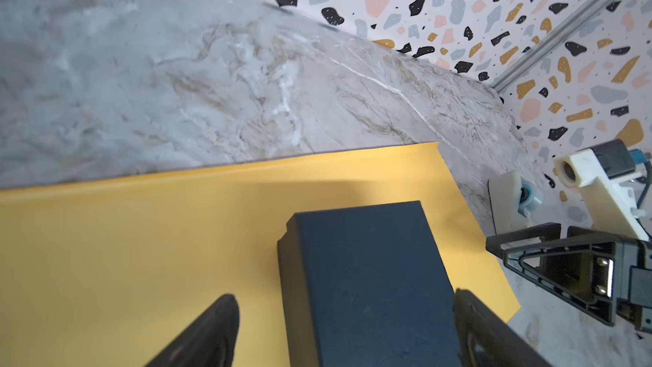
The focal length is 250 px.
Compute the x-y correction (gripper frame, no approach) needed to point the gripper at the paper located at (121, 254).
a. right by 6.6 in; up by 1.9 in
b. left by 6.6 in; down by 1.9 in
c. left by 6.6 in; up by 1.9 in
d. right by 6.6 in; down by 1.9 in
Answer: b. left by 6.6 in; down by 1.9 in
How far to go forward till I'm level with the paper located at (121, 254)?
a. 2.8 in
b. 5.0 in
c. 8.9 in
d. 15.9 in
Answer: a. 2.8 in
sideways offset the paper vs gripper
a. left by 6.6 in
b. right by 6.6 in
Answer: a. left by 6.6 in
